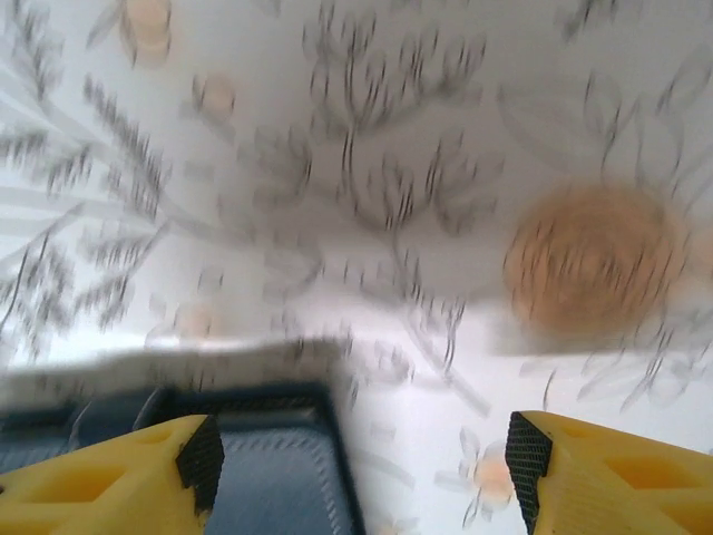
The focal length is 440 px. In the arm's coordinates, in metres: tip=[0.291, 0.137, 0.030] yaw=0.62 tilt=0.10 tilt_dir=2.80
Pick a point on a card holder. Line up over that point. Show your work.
Card holder: at (285, 478)
Where the gripper would land: (368, 375)
Gap right in the image ≈ -0.020 m
Gap up in the image ≈ -0.018 m
Image right, in the arm's axes = (cos(yaw), sin(yaw)) = (cos(0.62), sin(0.62)) = (0.814, 0.581)
Image up, in the arm's axes = (-sin(yaw), cos(yaw)) = (-0.581, 0.814)
Move = gap right × image right + gap up × image up = -0.020 × (0.814, 0.581) + (-0.018) × (-0.581, 0.814) = (-0.006, -0.026) m
New position = tip + move = (0.291, 0.137) + (-0.006, -0.026) = (0.285, 0.111) m
Length of the move = √((-0.006)² + (-0.026)²) = 0.027 m
Lined up before the move (within 0.02 m)? 0.027 ≥ 0.02, so no
